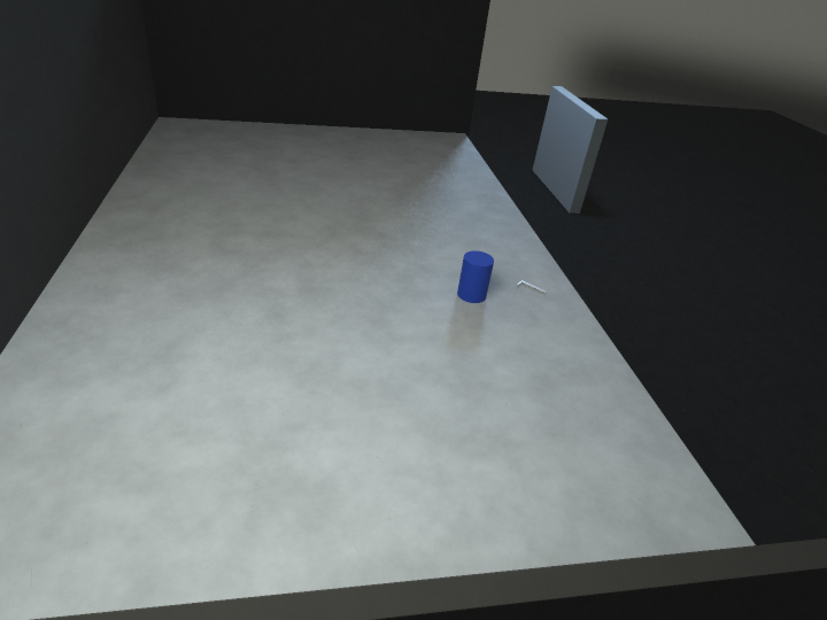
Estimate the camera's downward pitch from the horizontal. 35°
